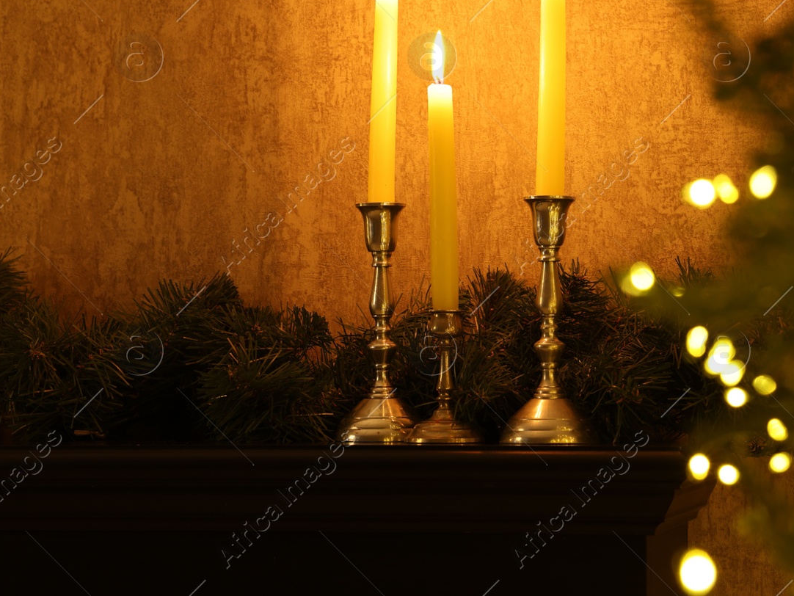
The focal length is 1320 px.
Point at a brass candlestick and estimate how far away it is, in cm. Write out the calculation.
Location: (549, 349)
Edge pixels: (547, 442), (551, 198)
Apparent span = sqrt((551 - 547)^2 + (442 - 198)^2) = 244 px
True span ≈ 20.3 cm
Depth = focal length * true span / apparent span = 1320 * 20.3 / 244 = 109.8 cm
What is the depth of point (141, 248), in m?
1.398
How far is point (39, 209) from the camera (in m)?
1.412
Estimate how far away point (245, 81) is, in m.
1.403
